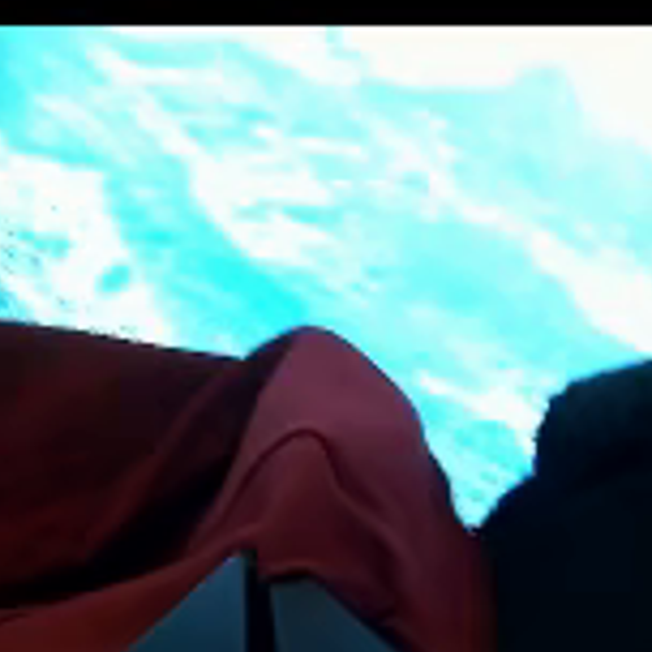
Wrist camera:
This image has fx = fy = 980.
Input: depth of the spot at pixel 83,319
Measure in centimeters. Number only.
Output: 56.6
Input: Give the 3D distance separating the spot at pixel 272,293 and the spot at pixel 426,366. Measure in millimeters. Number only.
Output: 96
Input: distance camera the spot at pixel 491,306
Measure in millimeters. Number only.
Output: 557
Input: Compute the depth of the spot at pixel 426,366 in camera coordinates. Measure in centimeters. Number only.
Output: 55.1
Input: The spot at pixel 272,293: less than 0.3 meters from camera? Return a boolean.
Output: False
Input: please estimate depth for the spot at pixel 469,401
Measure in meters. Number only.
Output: 0.547
